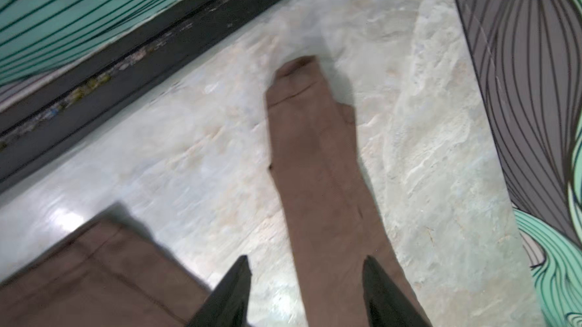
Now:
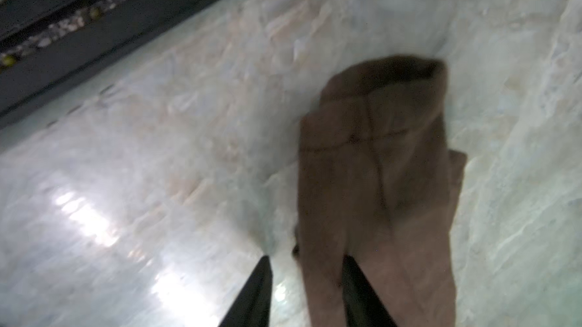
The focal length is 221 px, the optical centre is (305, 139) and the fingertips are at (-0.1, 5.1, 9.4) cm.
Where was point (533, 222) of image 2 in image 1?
[430, 158]
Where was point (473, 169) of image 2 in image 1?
[377, 122]
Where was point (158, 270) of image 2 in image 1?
[199, 178]
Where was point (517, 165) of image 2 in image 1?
[407, 119]
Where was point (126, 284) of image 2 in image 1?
[184, 185]
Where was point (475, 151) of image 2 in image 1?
[375, 111]
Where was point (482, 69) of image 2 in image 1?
[369, 63]
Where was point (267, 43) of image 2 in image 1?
[249, 57]
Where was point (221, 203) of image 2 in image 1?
[231, 140]
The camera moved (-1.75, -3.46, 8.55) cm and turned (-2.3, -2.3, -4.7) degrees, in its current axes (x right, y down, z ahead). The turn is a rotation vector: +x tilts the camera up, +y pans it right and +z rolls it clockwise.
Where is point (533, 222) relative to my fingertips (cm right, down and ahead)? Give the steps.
Same point in image 1: (430, 158)
Lens distortion: small
With the camera's turn undone = (430, 158) rotated by (2.3, 2.3, 4.7) degrees = (440, 160)
Parallax in x = 440 - 533 = -93 px
Pixels from centre = 440 - 305 = 135 px
Depth = (focal length × move right - pixels from centre × move ahead) / parallax = (221 × (-1.75) - 135 × 8.55) / (-93) = (-386.75 - 1154.25) / (-93) = -1541 / (-93) = 16.6 cm
Right of the camera ≈ 17.3 cm
Down from the camera ≈ 5.9 cm
Offset = (right, down, depth) - fingertips = (17.3, 5.9, 16.6) - (-0.1, 5.1, 9.4) = (17.4, 0.8, 7.2) cm
Is that point where the fingertips would close? no
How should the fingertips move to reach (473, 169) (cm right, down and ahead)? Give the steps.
Same point in image 1: (377, 122)
Lens distortion: small
With the camera's turn undone = (377, 122) rotated by (2.3, 2.3, 4.7) degrees = (389, 119)
Parallax in x = 389 - 473 = -84 px
Pixels from centre = 389 - 305 = 84 px
Depth = (focal length × move right - pixels from centre × move ahead) / parallax = (221 × (-1.75) - 84 × 8.55) / (-84) = (-386.75 - 718.2) / (-84) = -1104.95 / (-84) = 13.2 cm
Right of the camera = (x - centre x) × depth / focal length = (473 - 305) × 13.2 / 221 = 10.0 cm
Down from the camera = (y - centre y) × depth / focal length = (169 - 139) × 13.2 / 221 = 1.8 cm
Offset = (right, down, depth) - fingertips = (10.0, 1.8, 13.2) - (-0.1, 5.1, 9.4) = (10.1, -3.3, 3.8) cm
Is that point where the fingertips would close? no
